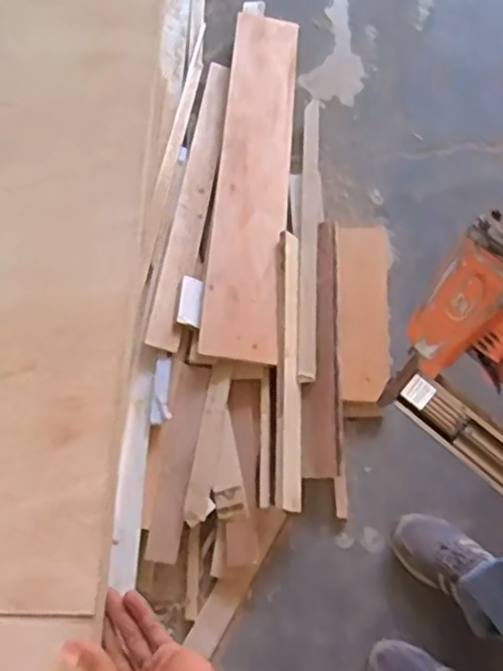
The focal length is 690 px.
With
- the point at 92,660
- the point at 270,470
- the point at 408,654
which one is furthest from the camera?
the point at 270,470

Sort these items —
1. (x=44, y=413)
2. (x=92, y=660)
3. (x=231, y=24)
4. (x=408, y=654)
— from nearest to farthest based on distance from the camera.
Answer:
(x=92, y=660)
(x=44, y=413)
(x=408, y=654)
(x=231, y=24)

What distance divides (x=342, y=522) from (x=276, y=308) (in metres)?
0.43

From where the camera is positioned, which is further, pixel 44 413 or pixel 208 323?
pixel 208 323

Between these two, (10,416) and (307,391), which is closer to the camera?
(10,416)

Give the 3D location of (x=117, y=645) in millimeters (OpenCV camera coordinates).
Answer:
(-112, 258, 605)

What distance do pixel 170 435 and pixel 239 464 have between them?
0.14 m

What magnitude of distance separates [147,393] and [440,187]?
0.80 m

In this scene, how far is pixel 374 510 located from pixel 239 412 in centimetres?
31.4

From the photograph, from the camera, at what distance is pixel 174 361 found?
135.7 centimetres

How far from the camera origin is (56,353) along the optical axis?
65.4 centimetres

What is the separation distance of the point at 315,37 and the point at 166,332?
35.55 inches

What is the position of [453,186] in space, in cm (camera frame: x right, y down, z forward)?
(45.8, -33.9, 154.4)

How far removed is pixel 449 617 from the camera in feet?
4.10

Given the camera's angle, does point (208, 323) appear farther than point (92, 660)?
Yes

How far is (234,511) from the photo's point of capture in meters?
1.31

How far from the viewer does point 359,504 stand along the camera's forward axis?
134.3 centimetres

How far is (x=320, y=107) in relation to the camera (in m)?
1.60

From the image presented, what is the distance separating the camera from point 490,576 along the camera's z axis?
1096mm

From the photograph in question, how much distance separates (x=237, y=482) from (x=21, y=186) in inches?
30.35

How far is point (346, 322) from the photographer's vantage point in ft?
4.65

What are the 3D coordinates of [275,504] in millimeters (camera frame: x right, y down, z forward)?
(45, 312, 1318)

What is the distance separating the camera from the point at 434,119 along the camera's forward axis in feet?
5.40
